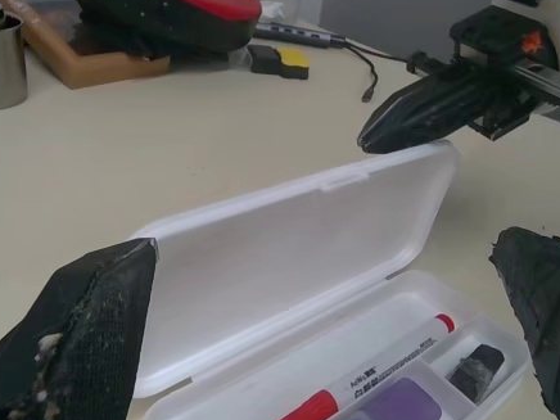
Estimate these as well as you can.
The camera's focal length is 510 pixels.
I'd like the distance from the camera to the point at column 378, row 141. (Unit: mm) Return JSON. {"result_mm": 267}
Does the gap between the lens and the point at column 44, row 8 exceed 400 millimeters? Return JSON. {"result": true}
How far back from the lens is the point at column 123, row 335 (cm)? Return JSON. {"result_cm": 8.2}
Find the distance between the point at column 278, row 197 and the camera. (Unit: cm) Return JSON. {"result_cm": 22.0}
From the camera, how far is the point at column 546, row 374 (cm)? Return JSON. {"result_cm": 8.4}
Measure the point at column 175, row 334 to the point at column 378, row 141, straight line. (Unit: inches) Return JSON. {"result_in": 5.5}
